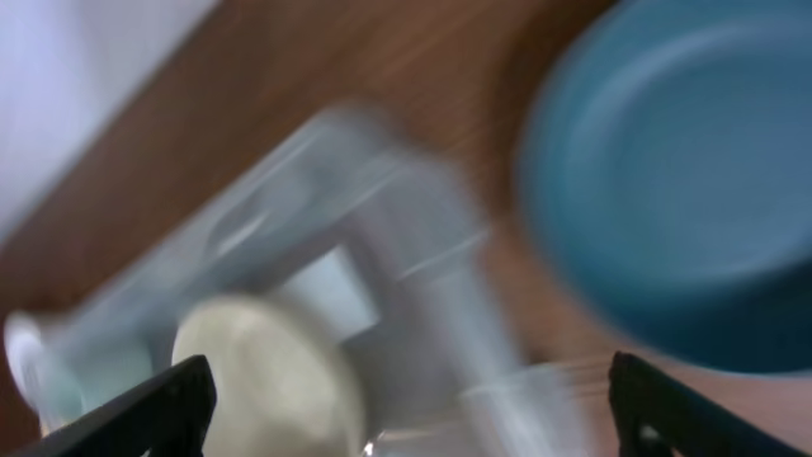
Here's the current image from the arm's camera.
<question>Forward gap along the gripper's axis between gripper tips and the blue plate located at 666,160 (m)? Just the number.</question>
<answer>0.166</answer>
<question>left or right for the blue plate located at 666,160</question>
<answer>right</answer>
